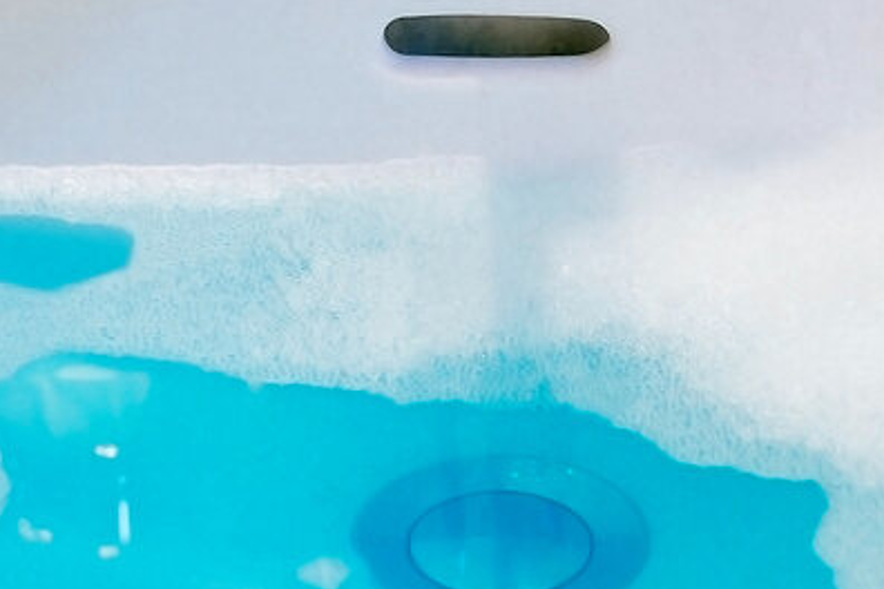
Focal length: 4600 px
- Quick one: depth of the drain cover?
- 965 mm
